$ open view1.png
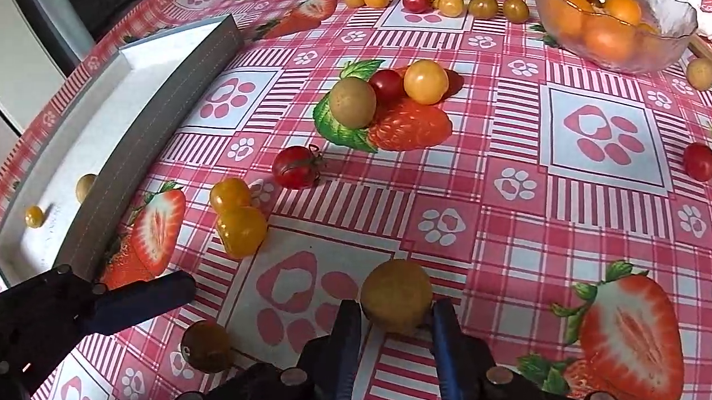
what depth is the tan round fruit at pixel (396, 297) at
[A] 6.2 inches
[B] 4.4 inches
B
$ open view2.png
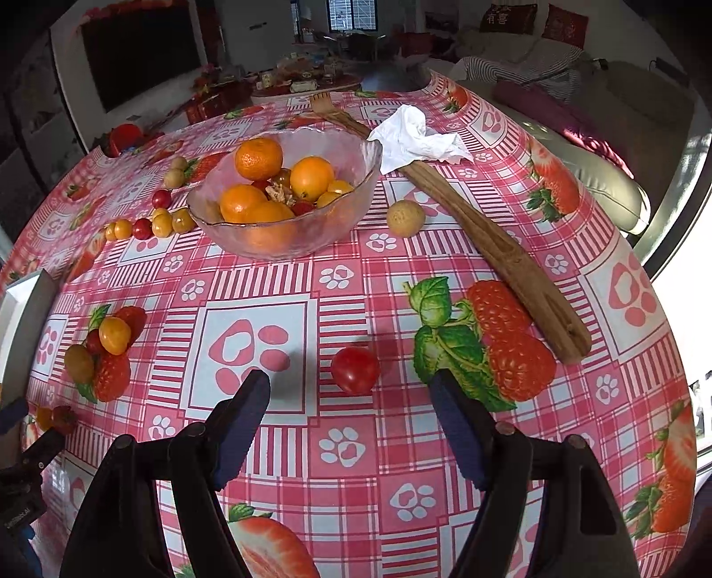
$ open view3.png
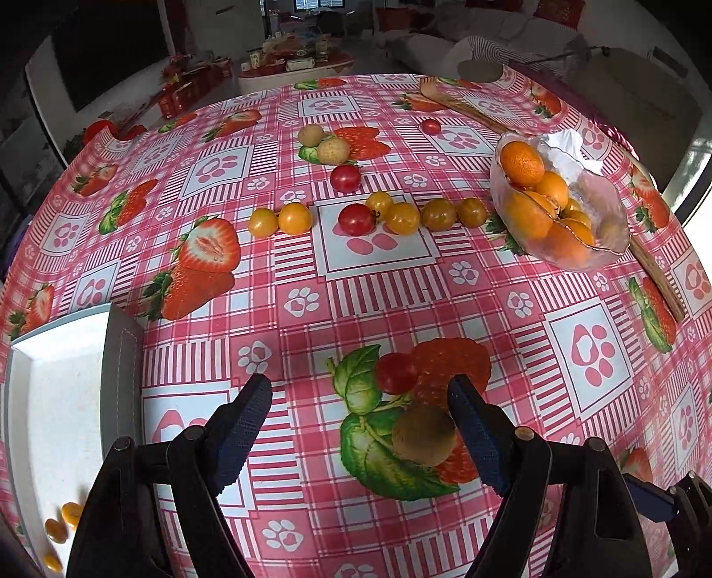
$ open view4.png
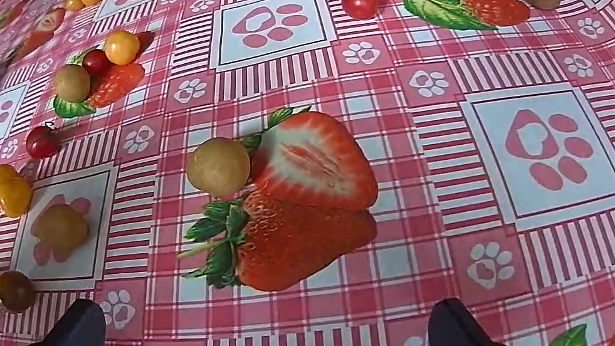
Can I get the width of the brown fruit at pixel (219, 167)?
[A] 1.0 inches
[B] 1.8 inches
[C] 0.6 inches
A
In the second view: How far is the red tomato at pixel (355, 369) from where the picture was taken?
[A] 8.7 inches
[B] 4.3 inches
B
